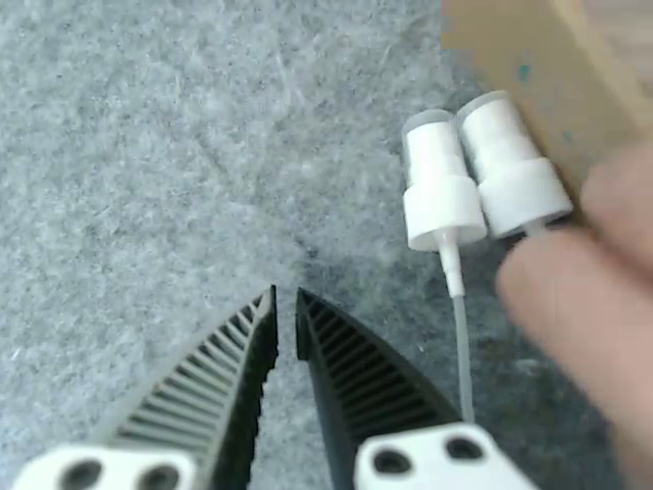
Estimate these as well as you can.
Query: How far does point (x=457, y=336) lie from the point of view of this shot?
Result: Close to 5.1 in.
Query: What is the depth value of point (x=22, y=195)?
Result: Estimated at 6.2 in.
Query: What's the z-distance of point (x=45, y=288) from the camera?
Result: Around 6.0 in.
